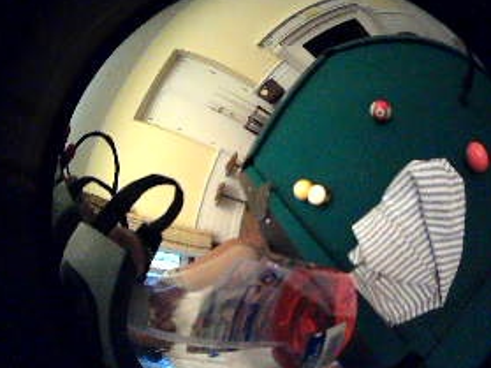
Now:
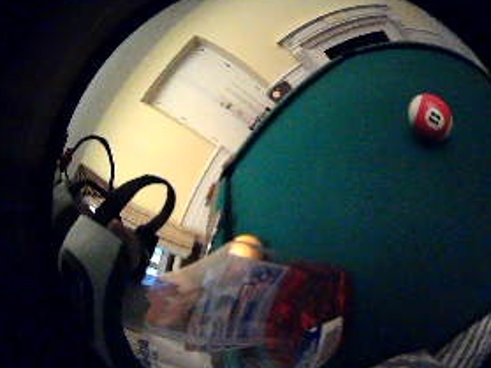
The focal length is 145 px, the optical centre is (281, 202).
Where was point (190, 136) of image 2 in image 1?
[189, 144]
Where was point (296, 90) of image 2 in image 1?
[293, 91]
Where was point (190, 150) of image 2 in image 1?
[192, 157]
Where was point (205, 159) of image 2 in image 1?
[207, 163]
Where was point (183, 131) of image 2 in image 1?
[181, 140]
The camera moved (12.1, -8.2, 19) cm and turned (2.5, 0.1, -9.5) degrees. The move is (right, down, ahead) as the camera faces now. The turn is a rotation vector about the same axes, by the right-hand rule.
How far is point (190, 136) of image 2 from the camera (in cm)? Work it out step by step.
In image 1: (189, 144)
Lens distortion: too large to triangulate
Depth ≈ 240.7 cm
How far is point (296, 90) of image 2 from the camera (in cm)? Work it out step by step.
In image 1: (293, 91)
Lens distortion: too large to triangulate
Depth ≈ 62.1 cm
